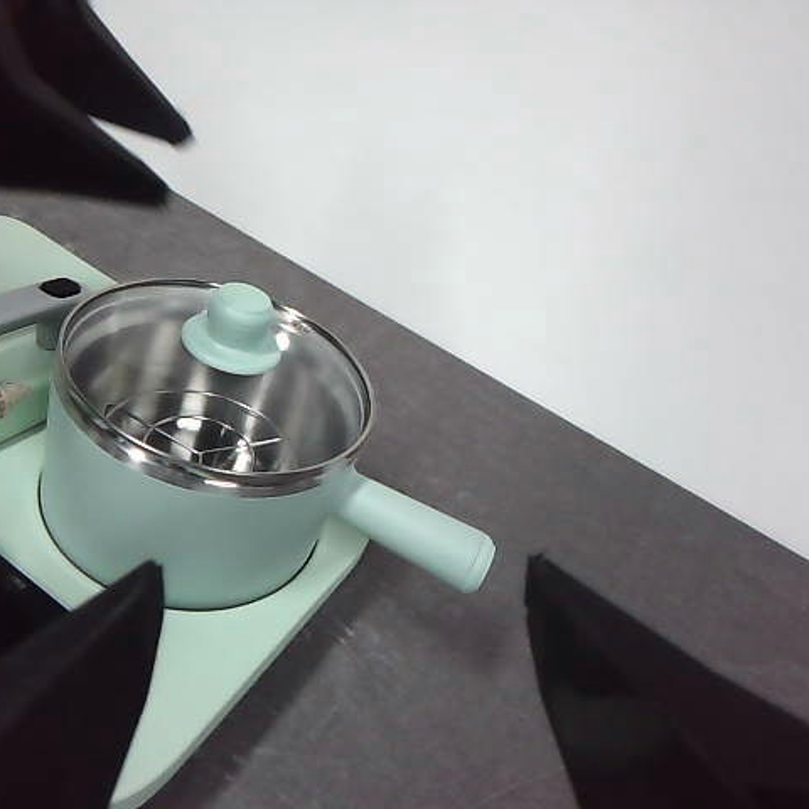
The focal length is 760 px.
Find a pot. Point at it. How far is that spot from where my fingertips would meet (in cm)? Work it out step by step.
Where the fingertips would meet: pixel (349, 584), depth ≈ 12.3 cm
Pot: pixel (208, 425), depth ≈ 42.4 cm
Ahead = object depth − fingertip depth = 42.4 − 12.3 = 30.1 cm
Right of the fingertips ≈ -7.7 cm
Down from the fingertips ≈ -1.6 cm
Straight-line distance = √(ahead² + right² + down²) = √(30.1² + (-7.7)² + (-1.6)²) = 31.1 cm
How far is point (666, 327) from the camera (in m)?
0.686
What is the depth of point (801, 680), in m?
0.560
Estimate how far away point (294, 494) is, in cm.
33.9
